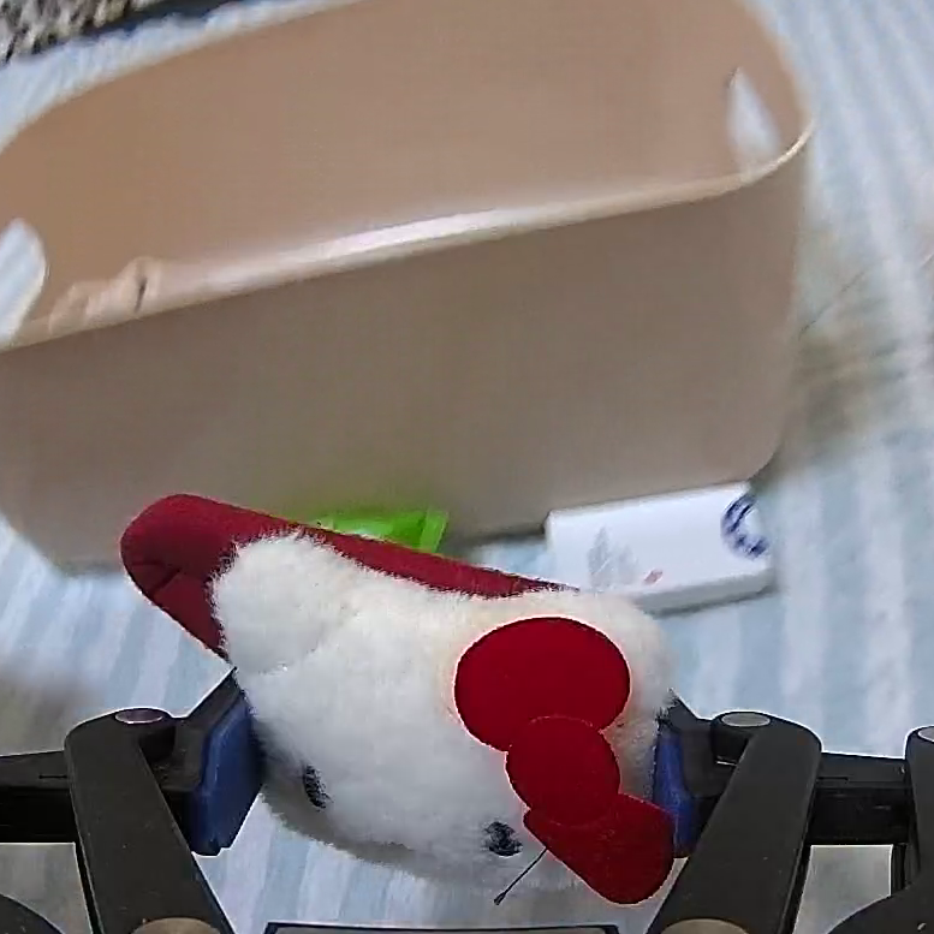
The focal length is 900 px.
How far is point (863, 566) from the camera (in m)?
0.240
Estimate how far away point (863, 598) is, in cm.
23.4
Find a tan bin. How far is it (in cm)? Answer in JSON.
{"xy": [460, 239], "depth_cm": 18.5}
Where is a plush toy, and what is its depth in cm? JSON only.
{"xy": [447, 718], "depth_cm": 10.6}
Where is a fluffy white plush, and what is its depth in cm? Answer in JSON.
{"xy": [340, 652], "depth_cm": 11.2}
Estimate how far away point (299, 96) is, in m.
0.362
